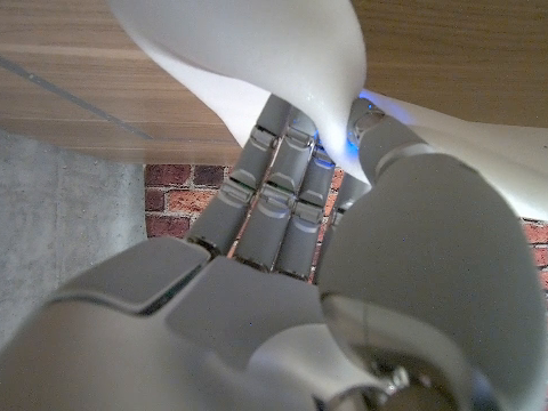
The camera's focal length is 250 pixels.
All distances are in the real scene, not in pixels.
est. distance the spot at x=475, y=49 to the spot at x=170, y=223: 74.4 cm
closest to lens, the spot at x=475, y=49 or the spot at x=13, y=270: The spot at x=475, y=49
the spot at x=478, y=102 camera depth: 26.4 cm
farther from viewpoint the spot at x=186, y=191 vs the spot at x=188, y=148: The spot at x=186, y=191
depth reading for the spot at x=530, y=19: 15.4 cm
the spot at x=170, y=223 z-depth: 76.1 cm
distance from the spot at x=186, y=191 to the spot at x=13, y=270: 35.3 cm
